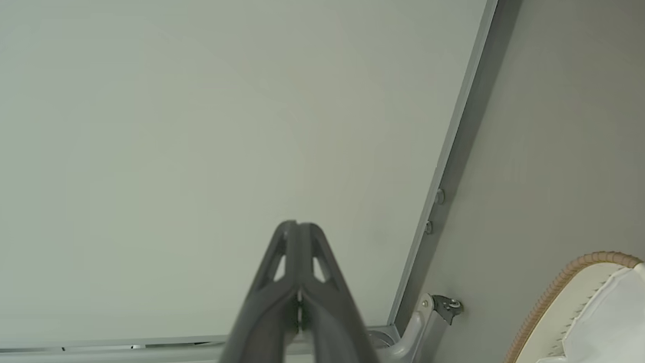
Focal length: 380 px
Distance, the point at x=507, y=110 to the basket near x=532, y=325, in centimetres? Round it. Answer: 42 cm
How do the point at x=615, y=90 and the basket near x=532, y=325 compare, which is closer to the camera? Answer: The basket near x=532, y=325
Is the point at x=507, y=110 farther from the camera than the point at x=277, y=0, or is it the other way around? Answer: The point at x=507, y=110
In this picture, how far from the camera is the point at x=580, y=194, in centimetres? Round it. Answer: 58 cm
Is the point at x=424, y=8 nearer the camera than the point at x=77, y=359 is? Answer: Yes
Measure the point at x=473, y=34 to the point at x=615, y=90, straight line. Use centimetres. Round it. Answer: 24 cm
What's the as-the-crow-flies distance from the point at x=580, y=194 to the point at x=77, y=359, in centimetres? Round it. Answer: 105 cm
